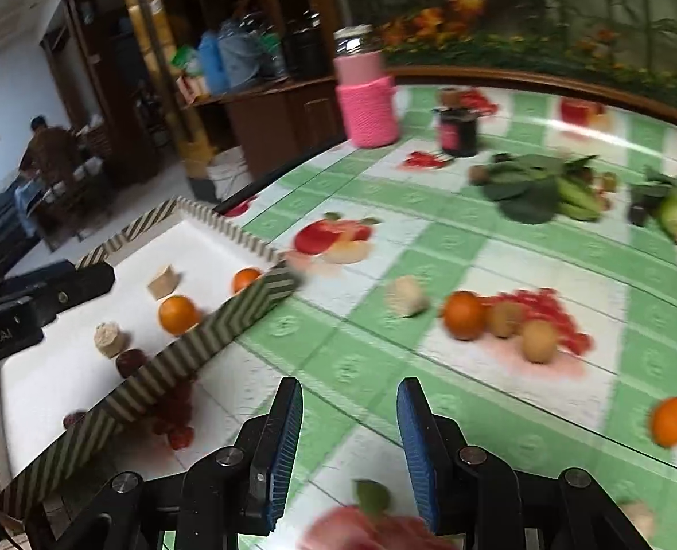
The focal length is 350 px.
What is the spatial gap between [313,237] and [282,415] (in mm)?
272

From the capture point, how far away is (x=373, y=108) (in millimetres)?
466

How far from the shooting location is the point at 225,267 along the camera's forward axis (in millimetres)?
333

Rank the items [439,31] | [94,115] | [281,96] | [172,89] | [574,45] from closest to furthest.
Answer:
1. [574,45]
2. [439,31]
3. [281,96]
4. [172,89]
5. [94,115]

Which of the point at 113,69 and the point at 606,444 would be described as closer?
the point at 606,444

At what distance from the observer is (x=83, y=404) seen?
22.8 cm

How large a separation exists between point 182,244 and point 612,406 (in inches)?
16.87

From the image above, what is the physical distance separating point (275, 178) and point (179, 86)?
68.89 inches

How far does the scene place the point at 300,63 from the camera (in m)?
1.327

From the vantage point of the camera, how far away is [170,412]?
0.222 meters

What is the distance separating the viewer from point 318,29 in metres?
1.217

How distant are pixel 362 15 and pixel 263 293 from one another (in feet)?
4.663

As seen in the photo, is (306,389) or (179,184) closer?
(306,389)

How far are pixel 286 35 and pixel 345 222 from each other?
1383mm

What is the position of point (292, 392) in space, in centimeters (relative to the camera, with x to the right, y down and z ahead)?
(-1.5, 3.7, 10.7)

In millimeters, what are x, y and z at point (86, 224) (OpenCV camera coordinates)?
(-2458, -540, 2812)

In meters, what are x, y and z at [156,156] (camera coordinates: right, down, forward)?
(-2.042, -1.361, 3.462)

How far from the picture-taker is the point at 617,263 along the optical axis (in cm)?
24.2

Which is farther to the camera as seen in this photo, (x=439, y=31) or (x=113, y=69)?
(x=113, y=69)

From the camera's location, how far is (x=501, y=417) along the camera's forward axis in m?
0.177

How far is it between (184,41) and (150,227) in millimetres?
1914

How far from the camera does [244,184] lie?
6.344 feet

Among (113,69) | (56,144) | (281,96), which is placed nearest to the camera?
(281,96)
